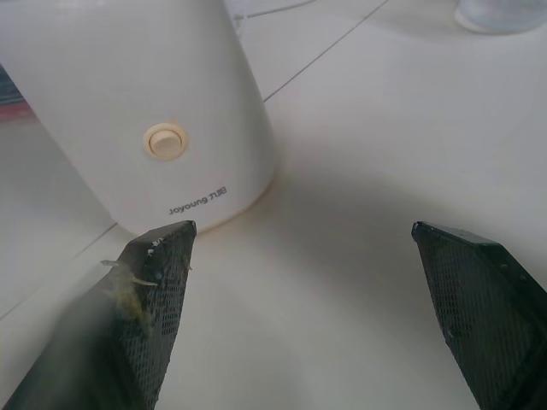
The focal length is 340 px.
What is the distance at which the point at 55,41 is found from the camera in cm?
14.2

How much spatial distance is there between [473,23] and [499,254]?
38.3 centimetres

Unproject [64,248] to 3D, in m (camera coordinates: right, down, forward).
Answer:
(-0.158, 0.033, 0.252)

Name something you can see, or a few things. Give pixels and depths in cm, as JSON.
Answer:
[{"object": "round switch", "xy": [165, 143], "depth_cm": 18.1}]

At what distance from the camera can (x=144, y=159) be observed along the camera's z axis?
186mm

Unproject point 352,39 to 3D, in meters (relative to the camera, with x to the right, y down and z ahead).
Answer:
(0.088, -0.185, 0.370)

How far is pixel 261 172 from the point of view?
23.5cm

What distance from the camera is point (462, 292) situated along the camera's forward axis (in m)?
0.076

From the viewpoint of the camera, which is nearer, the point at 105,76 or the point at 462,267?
the point at 462,267

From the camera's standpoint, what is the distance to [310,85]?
329 millimetres

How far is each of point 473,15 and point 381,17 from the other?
0.314 ft

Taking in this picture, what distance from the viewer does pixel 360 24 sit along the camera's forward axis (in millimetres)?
386

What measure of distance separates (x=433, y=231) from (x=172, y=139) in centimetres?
14.0

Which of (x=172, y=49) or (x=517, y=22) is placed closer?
(x=172, y=49)

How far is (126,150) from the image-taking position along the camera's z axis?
0.594 feet

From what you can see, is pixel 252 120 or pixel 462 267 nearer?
pixel 462 267

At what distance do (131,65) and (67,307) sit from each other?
0.166 m

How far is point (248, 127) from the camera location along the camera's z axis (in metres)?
0.210
